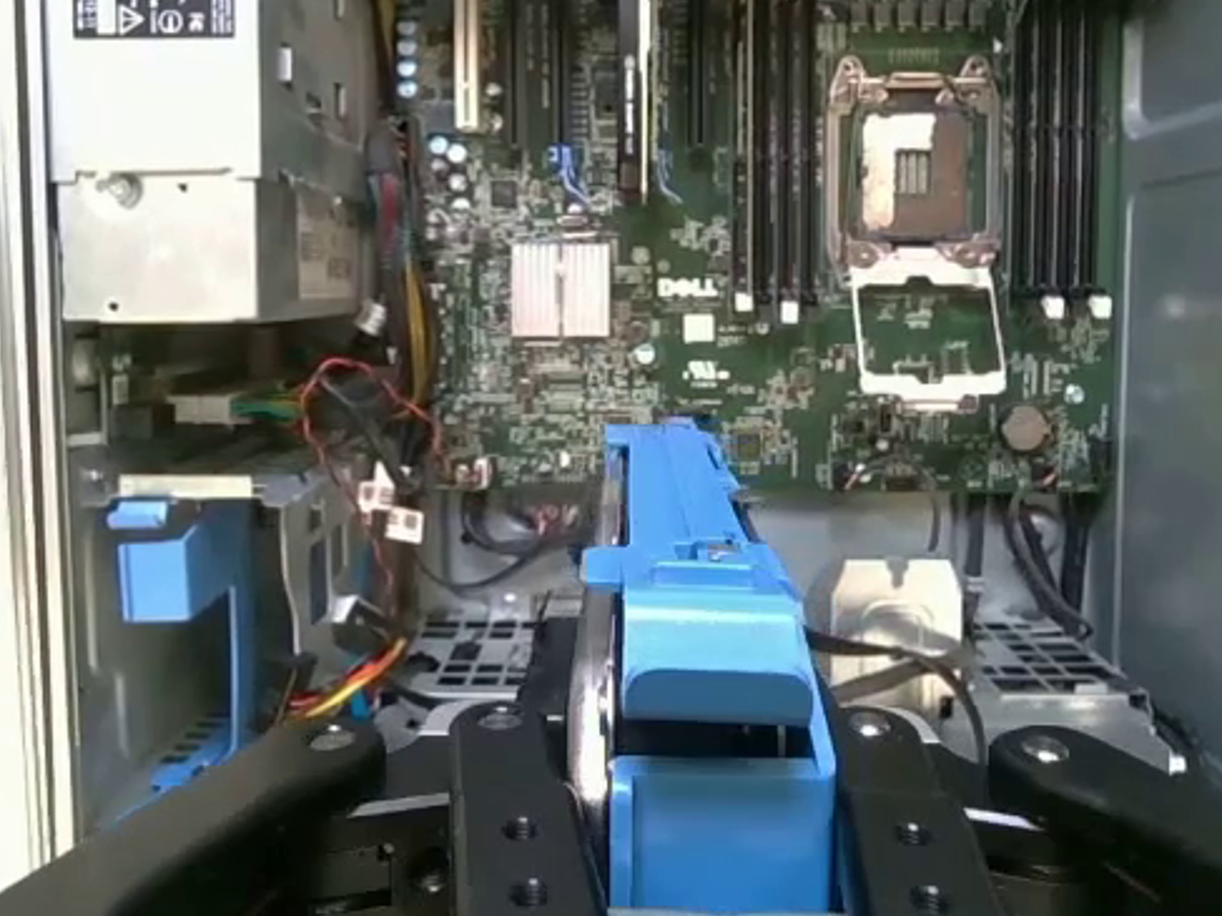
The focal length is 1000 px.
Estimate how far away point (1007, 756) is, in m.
0.107
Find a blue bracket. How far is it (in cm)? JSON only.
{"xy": [713, 834], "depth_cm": 9.9}
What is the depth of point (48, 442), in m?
0.312
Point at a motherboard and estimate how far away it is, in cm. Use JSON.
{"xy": [764, 104], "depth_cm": 44.0}
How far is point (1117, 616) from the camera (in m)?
0.450
